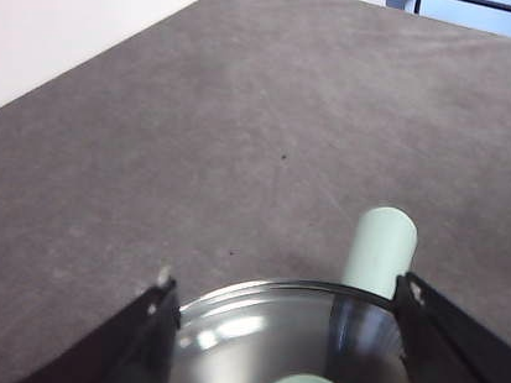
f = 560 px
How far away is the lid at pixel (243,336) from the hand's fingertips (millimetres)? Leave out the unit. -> 115
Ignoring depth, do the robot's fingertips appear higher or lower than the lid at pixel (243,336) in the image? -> higher
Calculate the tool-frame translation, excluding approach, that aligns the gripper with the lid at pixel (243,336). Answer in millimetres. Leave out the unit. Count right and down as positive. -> -19, 81
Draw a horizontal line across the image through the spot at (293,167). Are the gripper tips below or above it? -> below
